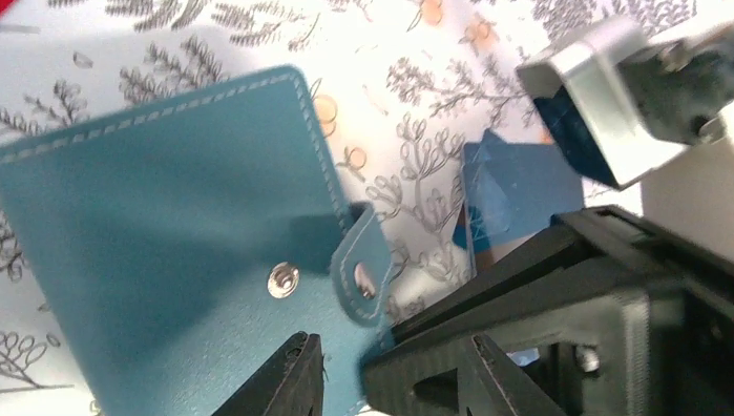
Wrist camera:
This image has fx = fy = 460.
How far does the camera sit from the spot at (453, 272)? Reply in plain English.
0.183 m from the camera.
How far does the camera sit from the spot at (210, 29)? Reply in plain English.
0.132 m from the camera.
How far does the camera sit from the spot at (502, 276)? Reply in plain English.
0.143 m from the camera.
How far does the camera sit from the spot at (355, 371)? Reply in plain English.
0.138 m from the camera.
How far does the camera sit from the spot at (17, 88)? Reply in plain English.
0.108 m from the camera.
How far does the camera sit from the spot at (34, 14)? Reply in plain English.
0.109 m from the camera.
